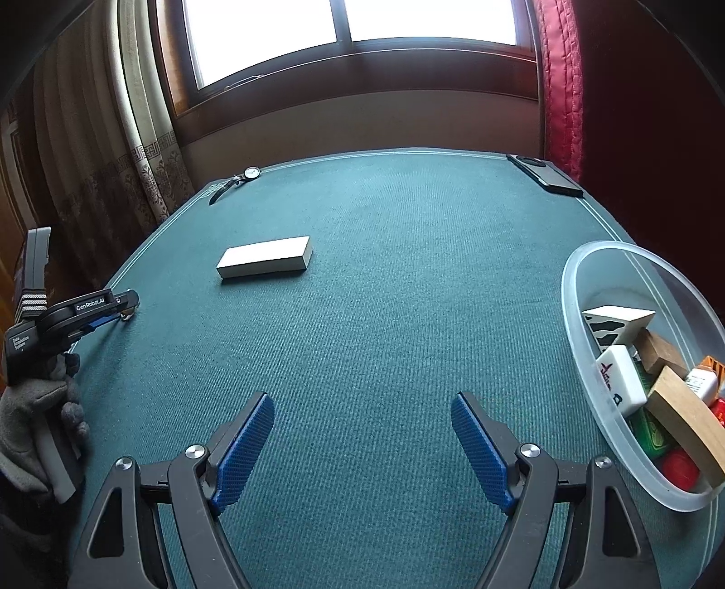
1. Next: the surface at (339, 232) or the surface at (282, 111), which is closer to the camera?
The surface at (339, 232)
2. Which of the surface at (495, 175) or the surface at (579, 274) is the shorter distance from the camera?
The surface at (579, 274)
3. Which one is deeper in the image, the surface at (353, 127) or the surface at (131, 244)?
The surface at (131, 244)
